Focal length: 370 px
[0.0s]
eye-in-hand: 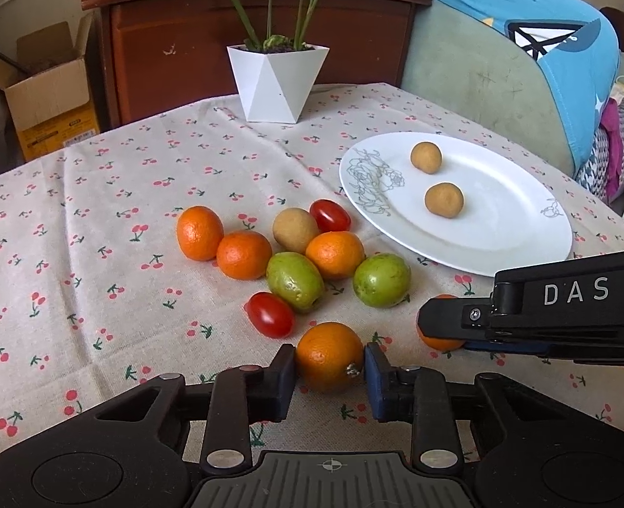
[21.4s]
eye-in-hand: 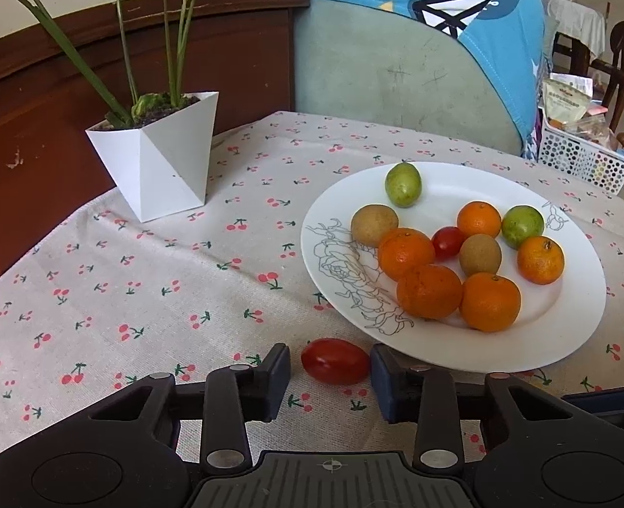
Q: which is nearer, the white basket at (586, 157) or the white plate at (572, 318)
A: white plate
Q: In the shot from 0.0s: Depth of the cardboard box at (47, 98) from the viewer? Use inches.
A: 14.3
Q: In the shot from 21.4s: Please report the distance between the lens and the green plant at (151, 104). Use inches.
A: 9.4
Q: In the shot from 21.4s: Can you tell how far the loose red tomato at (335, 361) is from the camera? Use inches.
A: 5.9
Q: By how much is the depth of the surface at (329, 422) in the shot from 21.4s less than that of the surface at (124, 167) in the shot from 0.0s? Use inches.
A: 6.0
